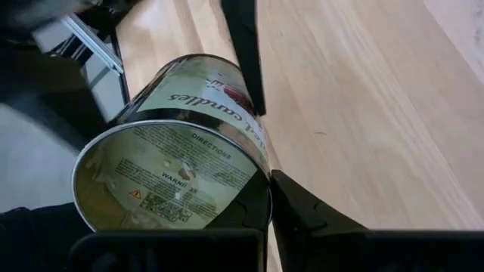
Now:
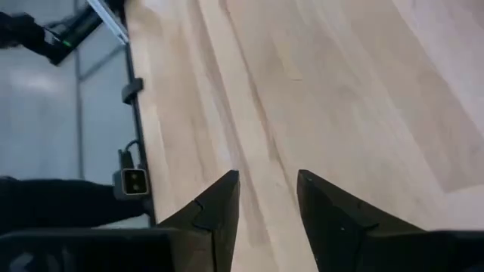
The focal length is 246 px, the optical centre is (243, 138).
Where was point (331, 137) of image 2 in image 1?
[369, 210]
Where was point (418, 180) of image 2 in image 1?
out of view
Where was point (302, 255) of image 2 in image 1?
out of view
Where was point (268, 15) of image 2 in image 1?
[278, 47]
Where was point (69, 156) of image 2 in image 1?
hidden
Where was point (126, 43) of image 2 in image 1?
[121, 75]
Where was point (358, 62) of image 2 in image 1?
[402, 114]
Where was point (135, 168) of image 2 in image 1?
hidden
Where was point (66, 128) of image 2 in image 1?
hidden
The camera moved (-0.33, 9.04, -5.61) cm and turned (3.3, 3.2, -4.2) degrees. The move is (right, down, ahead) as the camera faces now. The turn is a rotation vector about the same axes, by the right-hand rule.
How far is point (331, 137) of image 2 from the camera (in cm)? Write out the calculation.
Same point in image 1: (369, 210)
Lens distortion: small
Without the rotation = (369, 210) rotated by (-3.3, -3.2, 4.2) degrees = (348, 232)
Disparity in y = 232 − 137 = 95 px
Pixels from centre = 232 − 138 = 94 px
Depth = (focal length × move down − pixels from centre × move ahead) / disparity = (246 × 9.04 − 94 × (-5.61)) / 95 = (2223.84 − (-527.34)) / 95 = 2751.18 / 95 = 29.0 cm
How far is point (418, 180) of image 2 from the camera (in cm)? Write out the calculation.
Same point in image 1: out of view, so can't triangulate
Depth ≈ 23.8 cm
